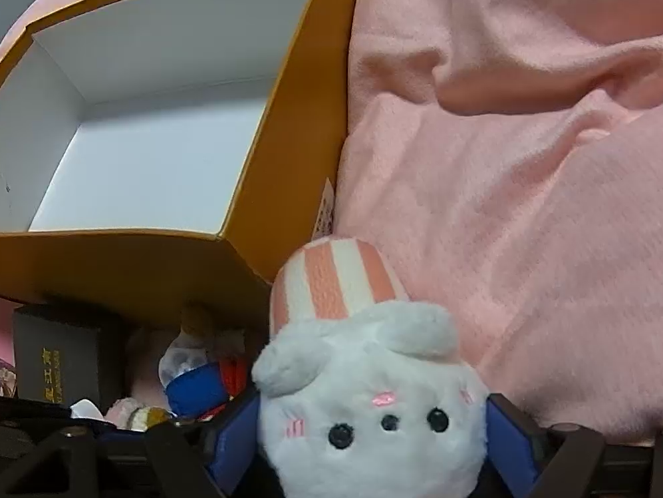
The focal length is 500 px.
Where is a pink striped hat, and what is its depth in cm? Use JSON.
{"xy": [327, 281], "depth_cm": 14.8}
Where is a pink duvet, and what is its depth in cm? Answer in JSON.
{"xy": [618, 154], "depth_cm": 14.1}
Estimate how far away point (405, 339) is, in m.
0.123
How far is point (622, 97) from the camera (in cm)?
15.7
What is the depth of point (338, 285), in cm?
14.6
